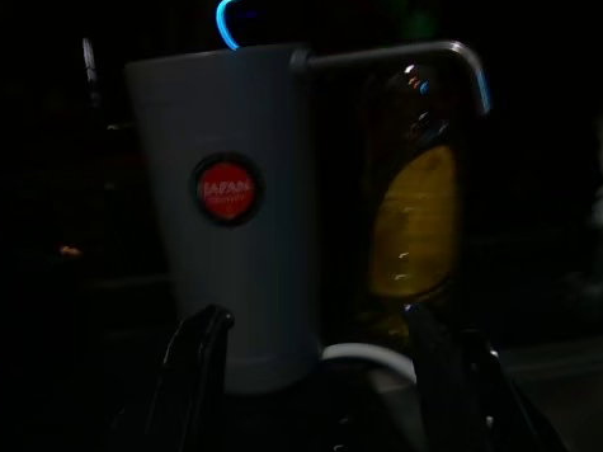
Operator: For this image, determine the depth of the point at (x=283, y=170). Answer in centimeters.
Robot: 32.5
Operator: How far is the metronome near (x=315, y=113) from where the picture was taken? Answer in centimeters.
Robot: Not in this picture
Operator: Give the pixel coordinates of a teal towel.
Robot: Not visible
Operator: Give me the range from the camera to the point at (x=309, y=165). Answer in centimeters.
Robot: 34.2
